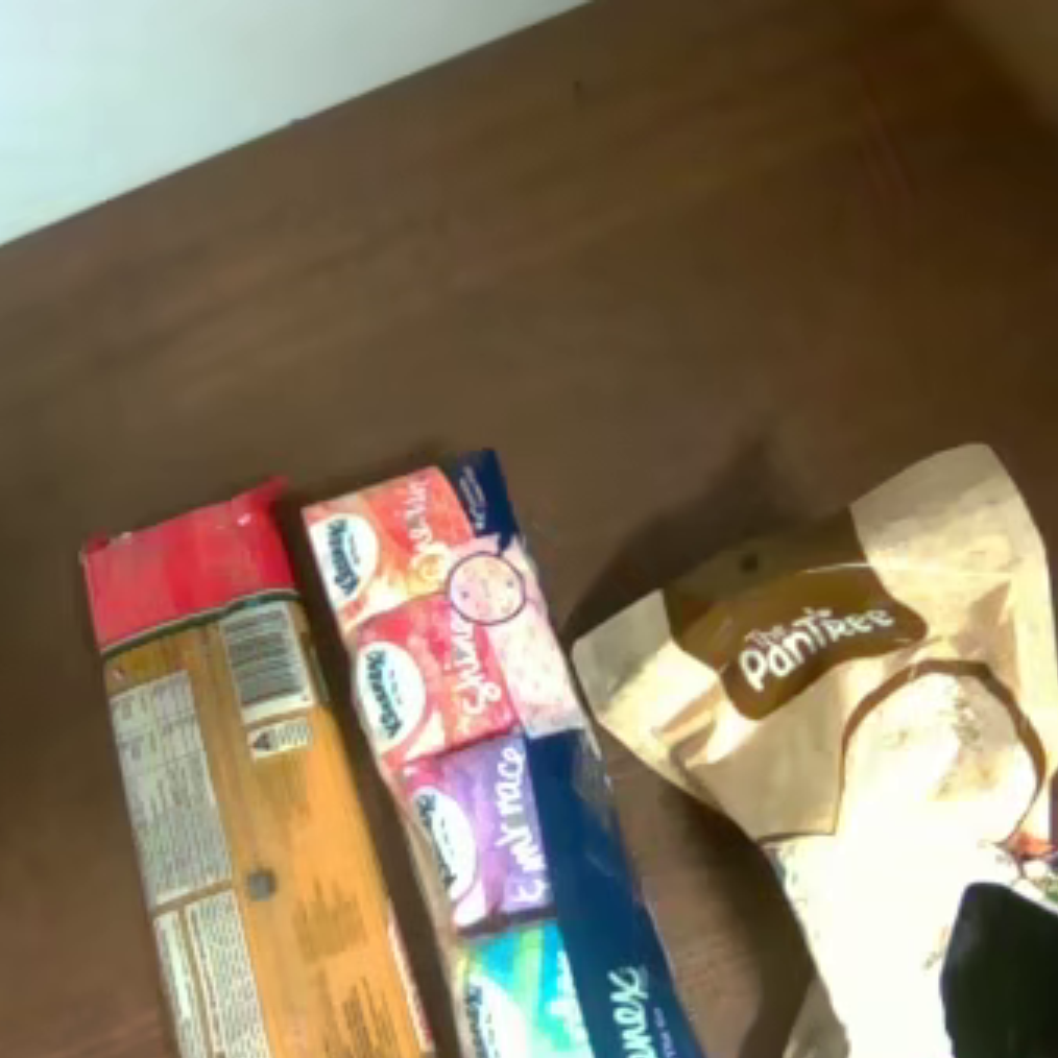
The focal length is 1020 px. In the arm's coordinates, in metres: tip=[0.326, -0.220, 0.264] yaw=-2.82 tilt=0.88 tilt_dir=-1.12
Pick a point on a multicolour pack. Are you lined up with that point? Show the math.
Multicolour pack: at (577, 1034)
Spot straight below the gripper: (563, 1001)
Offset right in the image ~ 0.003 m
Offset up in the image ~ -0.009 m
Image right, in the arm's axes = (cos(yaw), sin(yaw)) = (cos(-2.82), sin(-2.82)) = (-0.949, -0.316)
Image up, in the arm's axes = (-sin(yaw), cos(yaw)) = (0.316, -0.949)
Move = offset right * image right + offset up * image up = 0.003 * (-0.949, -0.316) + (-0.009) * (0.316, -0.949) = (-0.006, 0.008) m
New position = tip + move = (0.326, -0.220) + (-0.006, 0.008) = (0.320, -0.212) m
Distance to move = sqrt((-0.006)**2 + 0.008**2) = 0.010 m
Lined up (within 0.02 m)? 0.010 < 0.02, so yes
